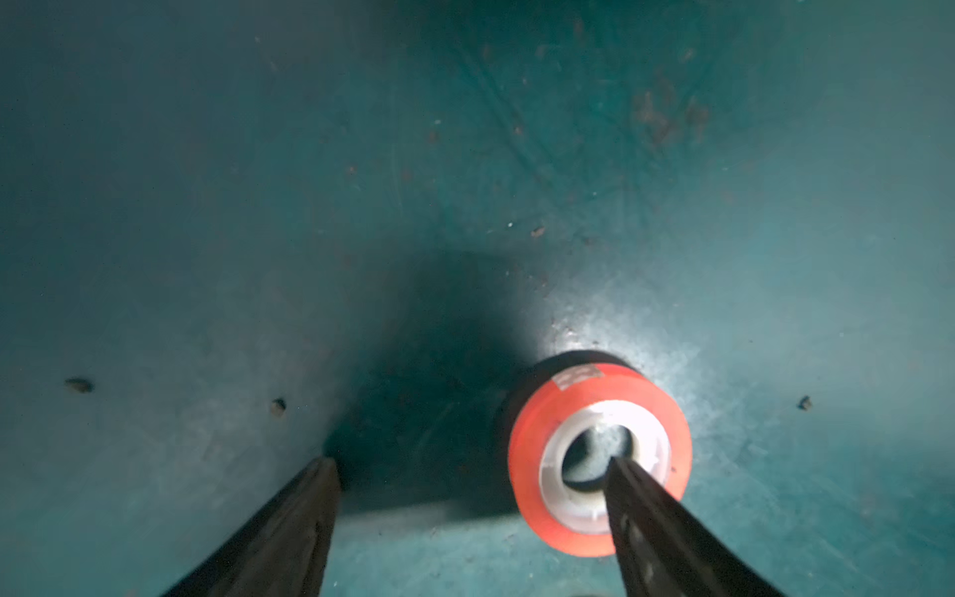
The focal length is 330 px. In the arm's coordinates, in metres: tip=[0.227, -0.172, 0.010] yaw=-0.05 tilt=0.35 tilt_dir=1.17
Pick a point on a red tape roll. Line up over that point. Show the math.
Red tape roll: at (526, 450)
Spot straight below the gripper: (472, 475)
Offset right in the image ~ 0.014 m
Offset up in the image ~ 0.010 m
Image right, in the arm's axes = (cos(yaw), sin(yaw)) = (cos(-0.05), sin(-0.05)) = (0.999, -0.050)
Image up, in the arm's axes = (-sin(yaw), cos(yaw)) = (0.050, 0.999)
Move = offset right * image right + offset up * image up = 0.014 * (0.999, -0.050) + 0.010 * (0.050, 0.999) = (0.014, 0.009) m
New position = tip + move = (0.227, -0.172) + (0.014, 0.009) = (0.241, -0.163) m
Length of the move = sqrt(0.014**2 + 0.009**2) = 0.017 m
Lined up to begin with (within 0.02 m)? 0.017 < 0.02, so yes
